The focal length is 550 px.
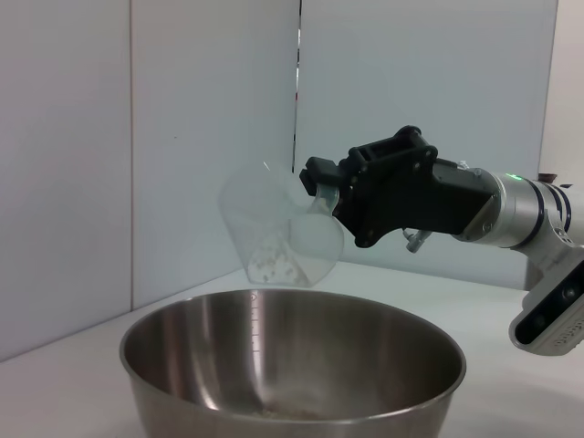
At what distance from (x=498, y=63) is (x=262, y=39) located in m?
0.368

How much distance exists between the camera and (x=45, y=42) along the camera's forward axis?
52.5 cm

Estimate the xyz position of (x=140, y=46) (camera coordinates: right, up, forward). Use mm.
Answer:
(-166, 200, 642)

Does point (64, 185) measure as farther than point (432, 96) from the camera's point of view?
No

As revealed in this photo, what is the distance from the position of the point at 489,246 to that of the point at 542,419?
0.463 metres

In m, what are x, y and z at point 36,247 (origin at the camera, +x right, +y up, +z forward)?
(-0.238, -0.025, 0.536)

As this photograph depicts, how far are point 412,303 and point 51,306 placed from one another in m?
0.453

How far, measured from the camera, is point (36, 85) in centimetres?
52.1

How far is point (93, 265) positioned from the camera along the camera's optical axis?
60.2 centimetres

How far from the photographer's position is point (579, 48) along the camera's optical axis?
261.0 cm

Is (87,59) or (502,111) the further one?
(502,111)

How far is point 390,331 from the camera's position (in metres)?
0.448

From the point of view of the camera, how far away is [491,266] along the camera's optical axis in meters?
0.891

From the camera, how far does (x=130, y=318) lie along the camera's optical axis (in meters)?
0.638

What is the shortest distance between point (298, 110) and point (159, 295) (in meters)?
0.480

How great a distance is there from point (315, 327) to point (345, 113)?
58.7 centimetres

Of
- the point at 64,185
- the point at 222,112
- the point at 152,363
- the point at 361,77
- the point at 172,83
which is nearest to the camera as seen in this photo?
the point at 152,363

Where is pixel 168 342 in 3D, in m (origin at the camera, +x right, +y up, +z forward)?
(-0.086, -0.089, 0.407)

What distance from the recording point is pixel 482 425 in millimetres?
443

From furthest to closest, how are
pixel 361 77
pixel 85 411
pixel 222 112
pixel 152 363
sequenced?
pixel 361 77 > pixel 222 112 > pixel 85 411 > pixel 152 363

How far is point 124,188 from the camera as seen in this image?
0.635 m

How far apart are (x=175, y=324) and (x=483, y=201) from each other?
0.815ft

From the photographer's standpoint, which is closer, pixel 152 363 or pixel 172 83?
pixel 152 363
